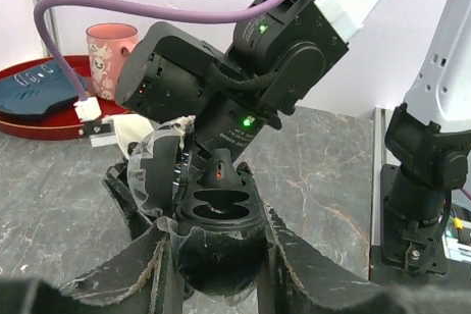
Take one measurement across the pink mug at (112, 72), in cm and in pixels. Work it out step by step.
Real span ≈ 14.0 cm
Opposite edges: (112, 23), (112, 100)
Span in the image = 100 - 23 = 77 px
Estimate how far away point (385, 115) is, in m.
0.754
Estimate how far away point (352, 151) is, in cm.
64.6
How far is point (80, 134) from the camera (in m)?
0.613
